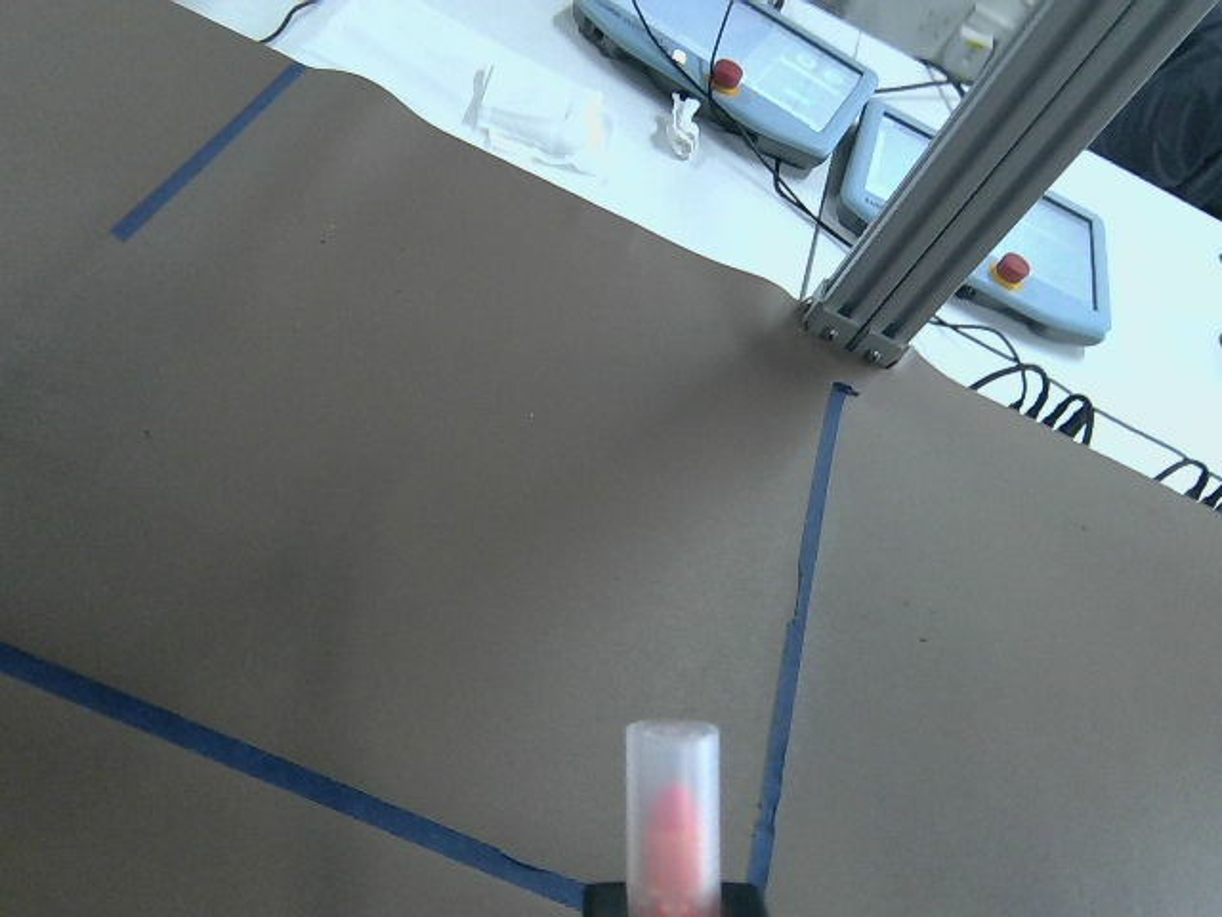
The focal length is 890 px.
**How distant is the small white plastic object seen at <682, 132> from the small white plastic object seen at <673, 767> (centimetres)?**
~77.3 centimetres

